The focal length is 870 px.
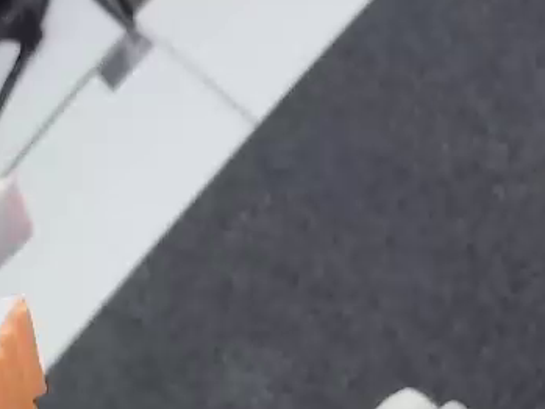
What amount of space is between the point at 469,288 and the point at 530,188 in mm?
51

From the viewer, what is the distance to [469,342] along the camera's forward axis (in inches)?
12.97

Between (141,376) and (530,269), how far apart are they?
0.198m

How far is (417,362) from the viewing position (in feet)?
1.107

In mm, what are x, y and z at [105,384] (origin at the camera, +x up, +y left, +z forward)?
(-93, 87, 428)

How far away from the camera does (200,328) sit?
412mm

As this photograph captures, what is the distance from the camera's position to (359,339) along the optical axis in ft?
1.177

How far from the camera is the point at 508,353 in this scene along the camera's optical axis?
0.317 meters

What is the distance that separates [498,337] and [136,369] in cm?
18.7

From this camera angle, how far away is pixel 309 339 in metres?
0.373

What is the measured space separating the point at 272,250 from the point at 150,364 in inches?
3.30

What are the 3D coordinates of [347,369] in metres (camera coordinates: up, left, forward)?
(-0.069, -0.031, 0.354)

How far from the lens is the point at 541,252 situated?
0.333m

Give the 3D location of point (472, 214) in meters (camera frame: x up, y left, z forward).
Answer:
(-0.004, -0.085, 0.363)

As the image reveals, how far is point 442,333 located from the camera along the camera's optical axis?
339mm

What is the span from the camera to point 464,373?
322 mm
